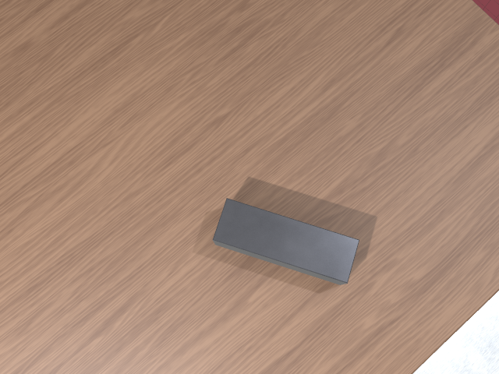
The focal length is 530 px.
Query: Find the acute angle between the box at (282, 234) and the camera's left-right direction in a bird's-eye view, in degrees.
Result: 18°.
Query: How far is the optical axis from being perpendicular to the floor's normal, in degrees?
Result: 77°.
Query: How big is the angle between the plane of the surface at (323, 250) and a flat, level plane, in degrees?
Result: 0°.
